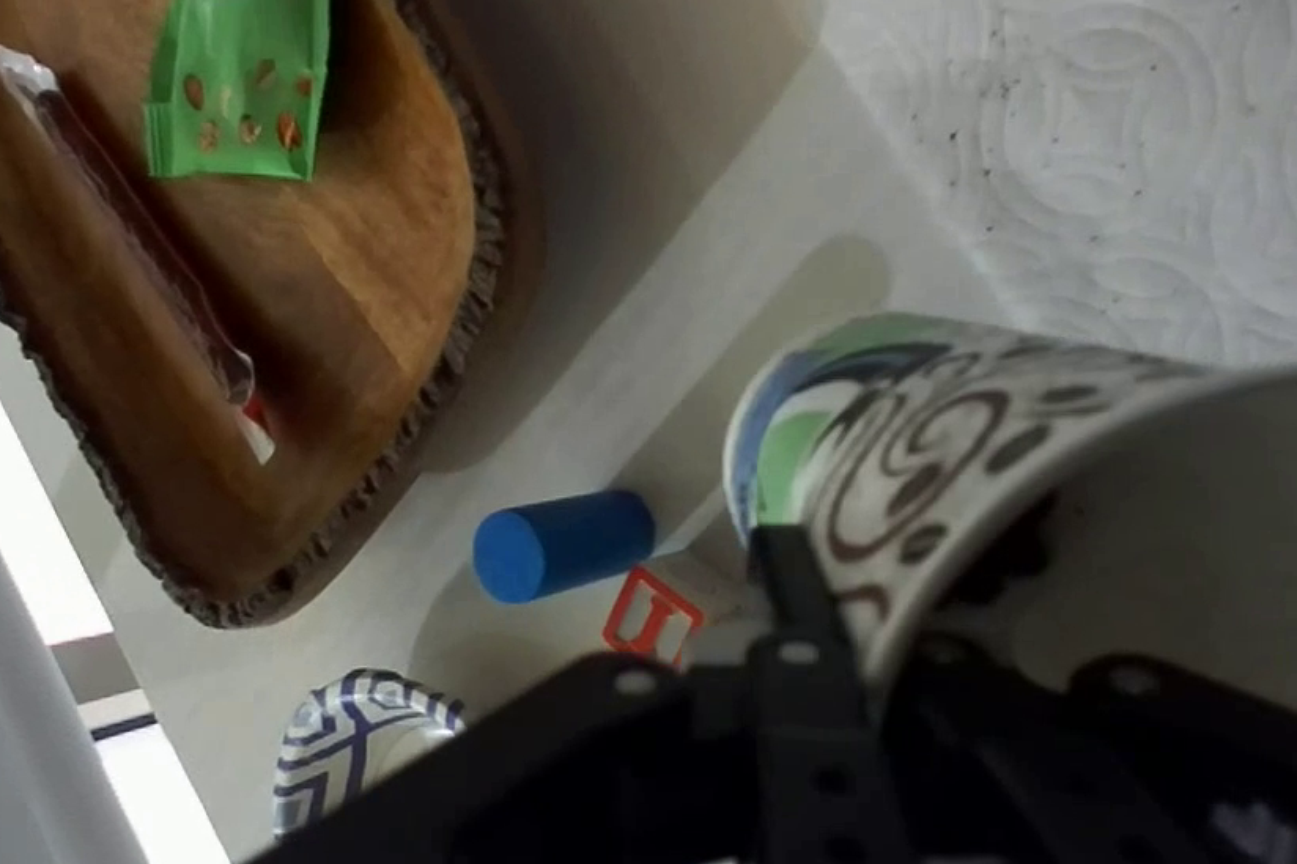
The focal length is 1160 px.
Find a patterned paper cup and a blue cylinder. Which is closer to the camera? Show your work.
Patterned paper cup: pixel (959, 441), depth ≈ 13.9 cm
Blue cylinder: pixel (565, 542), depth ≈ 35.2 cm
Depths: 13.9 < 35.2
Answer: patterned paper cup
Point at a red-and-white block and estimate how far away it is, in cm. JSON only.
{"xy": [654, 616], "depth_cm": 35.7}
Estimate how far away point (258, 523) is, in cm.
45.8
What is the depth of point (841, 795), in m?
0.096
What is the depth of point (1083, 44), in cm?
29.6
